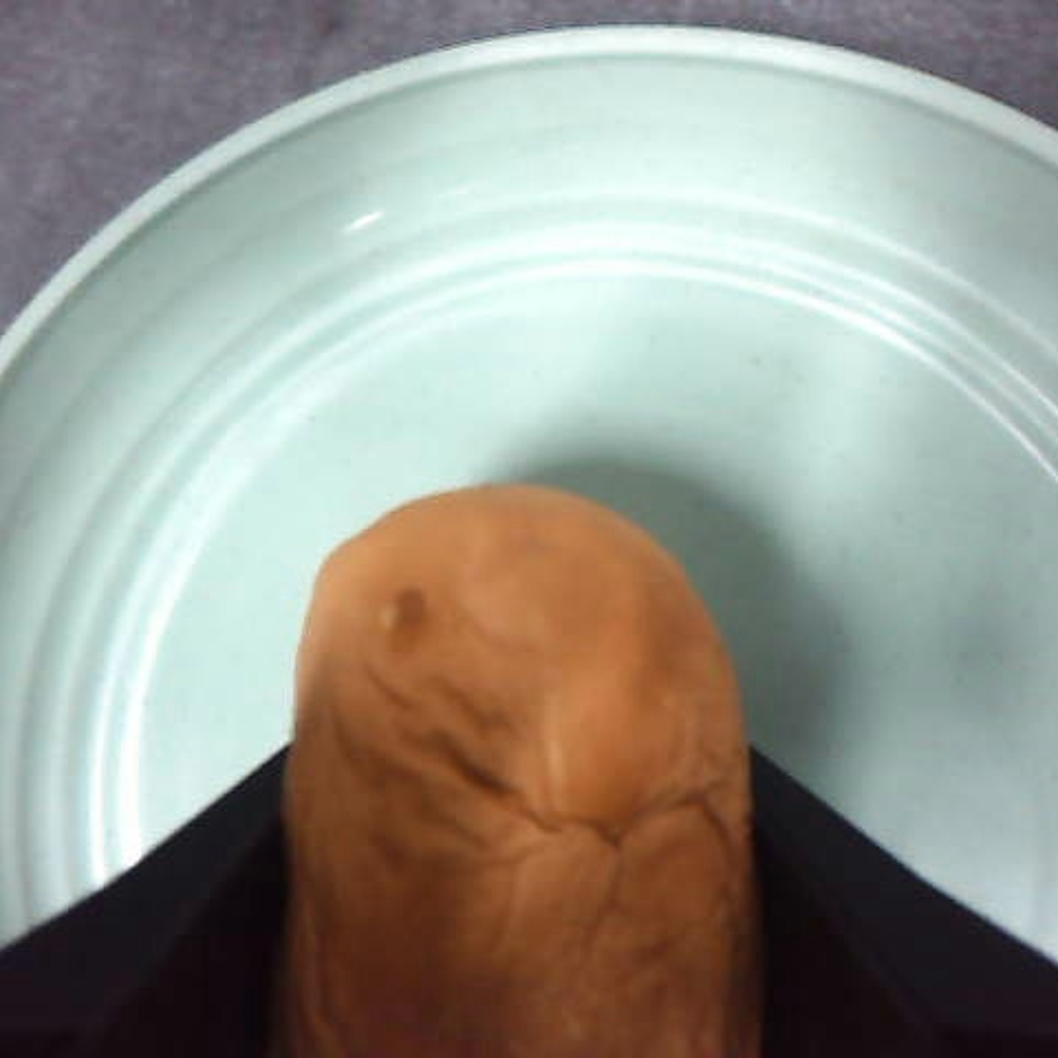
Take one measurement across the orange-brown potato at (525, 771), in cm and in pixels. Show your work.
Physical size ≈ 4.2 cm
Opposite edges: (287, 771), (746, 771)
Size in pixels = 746 - 287 = 459 px
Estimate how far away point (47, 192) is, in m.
0.167
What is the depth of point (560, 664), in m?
0.085
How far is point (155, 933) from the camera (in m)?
0.071
